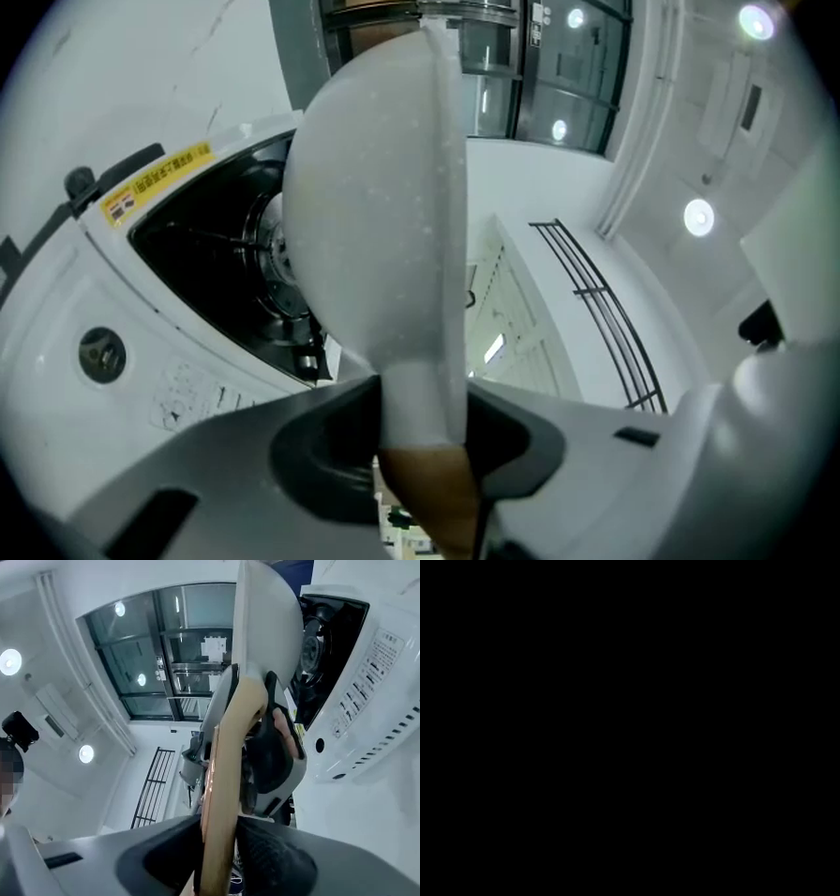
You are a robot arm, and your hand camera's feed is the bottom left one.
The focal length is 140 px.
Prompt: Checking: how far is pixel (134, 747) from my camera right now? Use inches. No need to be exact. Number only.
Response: 207

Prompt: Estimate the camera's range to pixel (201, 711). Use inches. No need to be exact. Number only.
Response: 168

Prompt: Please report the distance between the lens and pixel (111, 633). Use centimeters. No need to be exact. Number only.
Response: 278

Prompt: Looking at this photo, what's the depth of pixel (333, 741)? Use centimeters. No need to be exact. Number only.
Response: 15

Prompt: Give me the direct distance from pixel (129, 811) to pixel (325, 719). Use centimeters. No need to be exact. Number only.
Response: 508

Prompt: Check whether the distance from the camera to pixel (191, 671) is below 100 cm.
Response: No

